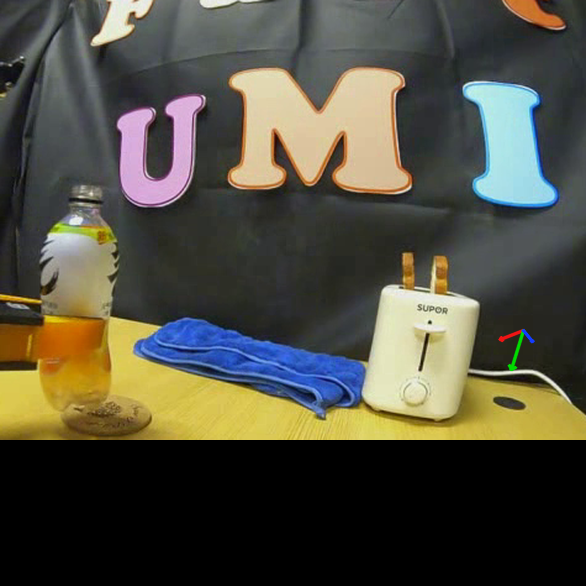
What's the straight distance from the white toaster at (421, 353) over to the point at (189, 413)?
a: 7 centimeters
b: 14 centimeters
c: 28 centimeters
c: 28 centimeters
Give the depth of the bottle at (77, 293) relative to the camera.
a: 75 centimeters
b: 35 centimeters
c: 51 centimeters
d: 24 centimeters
d: 24 centimeters
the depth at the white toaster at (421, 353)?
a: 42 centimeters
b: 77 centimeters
a: 42 centimeters
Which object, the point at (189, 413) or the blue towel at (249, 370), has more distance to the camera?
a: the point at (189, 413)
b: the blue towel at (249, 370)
b: the blue towel at (249, 370)
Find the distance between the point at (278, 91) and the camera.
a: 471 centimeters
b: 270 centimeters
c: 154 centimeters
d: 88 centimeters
d: 88 centimeters
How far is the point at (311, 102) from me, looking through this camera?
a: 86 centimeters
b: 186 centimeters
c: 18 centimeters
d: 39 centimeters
a: 86 centimeters
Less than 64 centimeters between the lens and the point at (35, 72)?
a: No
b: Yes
a: No
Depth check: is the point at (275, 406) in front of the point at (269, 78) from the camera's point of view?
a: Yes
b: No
a: Yes
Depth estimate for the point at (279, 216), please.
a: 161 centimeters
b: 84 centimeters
b: 84 centimeters
